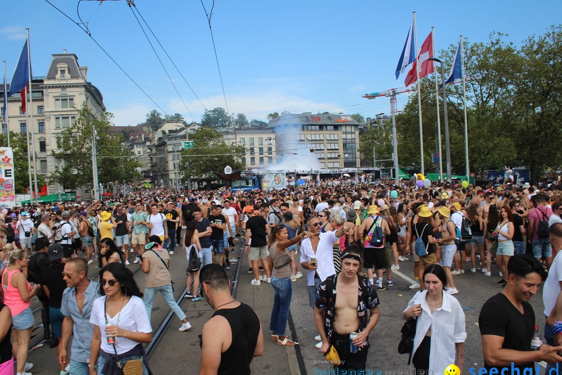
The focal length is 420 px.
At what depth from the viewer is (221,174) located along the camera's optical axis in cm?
5363

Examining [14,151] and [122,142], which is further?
[122,142]

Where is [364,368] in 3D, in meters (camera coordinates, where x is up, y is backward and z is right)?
(-1.68, -3.96, 0.77)

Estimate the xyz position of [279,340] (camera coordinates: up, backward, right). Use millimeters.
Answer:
(-2263, -6266, -30)

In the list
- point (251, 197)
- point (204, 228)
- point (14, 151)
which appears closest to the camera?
point (204, 228)

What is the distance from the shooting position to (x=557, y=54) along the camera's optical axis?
1236 inches

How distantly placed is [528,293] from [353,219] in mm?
4528

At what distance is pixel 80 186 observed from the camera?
45.5m

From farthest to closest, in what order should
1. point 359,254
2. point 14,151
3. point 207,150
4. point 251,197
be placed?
point 207,150, point 14,151, point 251,197, point 359,254

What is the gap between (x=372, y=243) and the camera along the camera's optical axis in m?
8.49

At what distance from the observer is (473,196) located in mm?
13229

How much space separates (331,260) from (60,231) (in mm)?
9438

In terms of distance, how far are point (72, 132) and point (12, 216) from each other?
95.5 ft

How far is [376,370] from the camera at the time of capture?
523 cm

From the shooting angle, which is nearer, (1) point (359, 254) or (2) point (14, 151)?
(1) point (359, 254)

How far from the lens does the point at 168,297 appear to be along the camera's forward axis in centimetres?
693

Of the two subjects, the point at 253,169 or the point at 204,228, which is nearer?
the point at 204,228

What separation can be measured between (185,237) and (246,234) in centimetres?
184

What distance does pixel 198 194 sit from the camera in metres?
31.4

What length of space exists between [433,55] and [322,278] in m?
24.1

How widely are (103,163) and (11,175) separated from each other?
25.6 meters

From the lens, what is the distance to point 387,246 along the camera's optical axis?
9.15 metres

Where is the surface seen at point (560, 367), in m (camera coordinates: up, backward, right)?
(-1.51, -3.61, 2.35)
